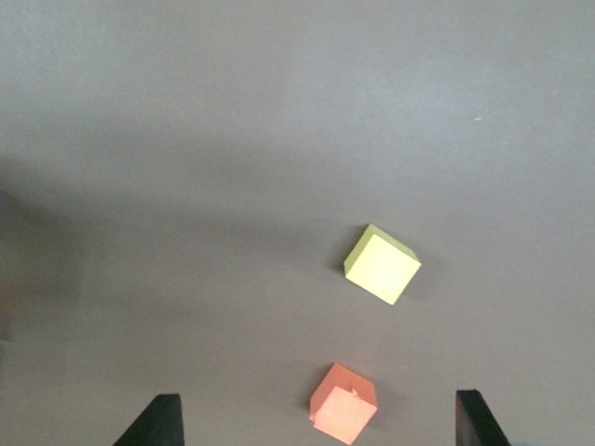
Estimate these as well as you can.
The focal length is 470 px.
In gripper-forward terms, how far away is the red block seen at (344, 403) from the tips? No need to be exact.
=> Approximately 37 centimetres.
